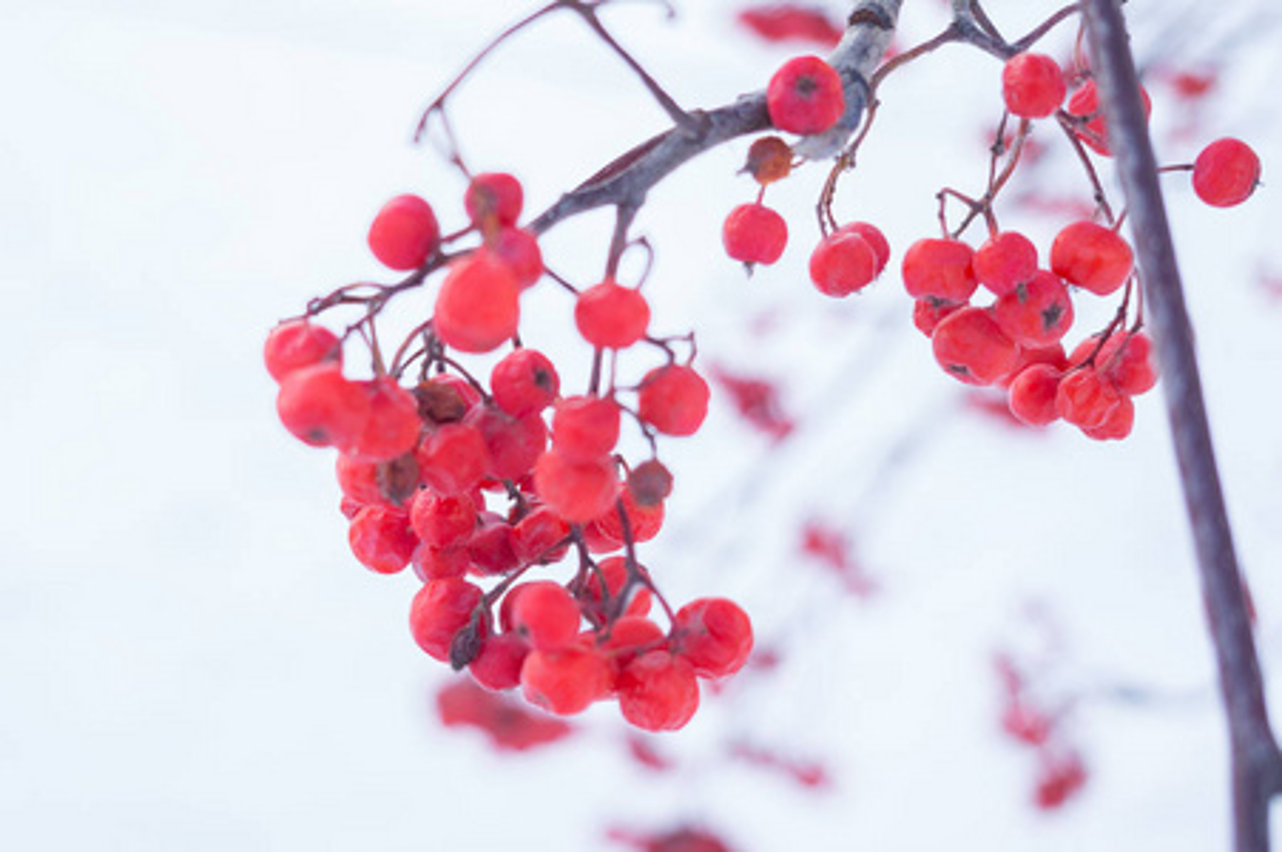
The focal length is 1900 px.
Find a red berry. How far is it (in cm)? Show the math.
Location: (478, 305)
Endpoints: (464, 350), (493, 259)
Apparent size = √((493 - 464)² + (350 - 259)²) = 96 px
True size ≈ 1.0 cm
Distance from the camera = focal length · true size / apparent size = 1900 · 1.0 / 96 = 19.8 cm
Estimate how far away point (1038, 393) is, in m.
0.265
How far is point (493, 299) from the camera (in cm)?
19.9
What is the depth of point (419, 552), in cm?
24.4
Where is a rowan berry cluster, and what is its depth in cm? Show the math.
Location: (510, 470)
Endpoints: (373, 225), (658, 725)
Apparent size = √((658 - 373)² + (725 - 225)²) = 576 px
True size ≈ 6.9 cm
Distance from the camera = focal length · true size / apparent size = 1900 · 6.9 / 576 = 22.8 cm
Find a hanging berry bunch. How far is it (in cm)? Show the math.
Location: (1004, 271)
Endpoints: (766, 100), (1152, 350)
Apparent size = √((1152 - 766)² + (350 - 100)²) = 460 px
True size ≈ 6.1 cm
Distance from the camera = focal length · true size / apparent size = 1900 · 6.1 / 460 = 25.2 cm
